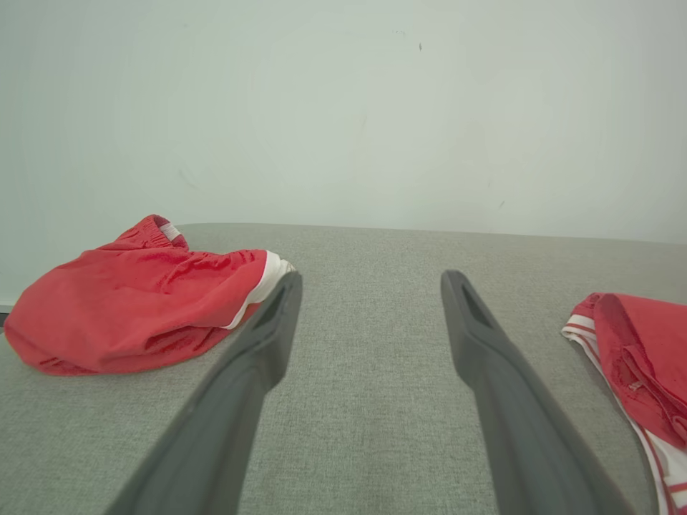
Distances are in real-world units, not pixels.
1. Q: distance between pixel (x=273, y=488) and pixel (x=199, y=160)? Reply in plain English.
They're about 22.7 inches apart.
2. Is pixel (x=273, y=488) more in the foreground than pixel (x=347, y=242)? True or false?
true
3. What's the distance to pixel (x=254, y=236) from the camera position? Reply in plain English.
It's about 18.1 inches away.
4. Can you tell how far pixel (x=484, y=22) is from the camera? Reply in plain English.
Pixel (x=484, y=22) sits about 20.4 inches away.
